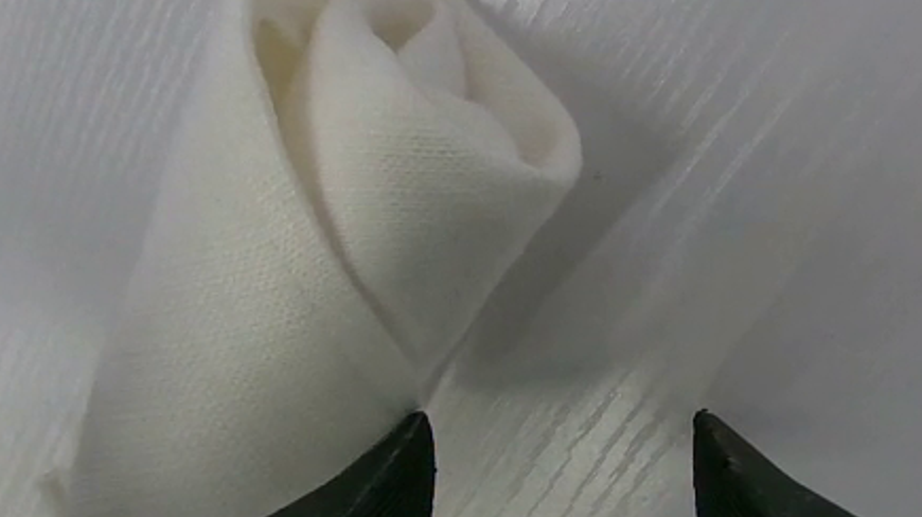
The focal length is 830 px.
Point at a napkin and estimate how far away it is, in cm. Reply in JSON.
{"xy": [352, 217], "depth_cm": 11.2}
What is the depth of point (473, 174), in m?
0.112
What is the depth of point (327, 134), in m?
0.110
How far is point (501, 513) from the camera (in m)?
0.172
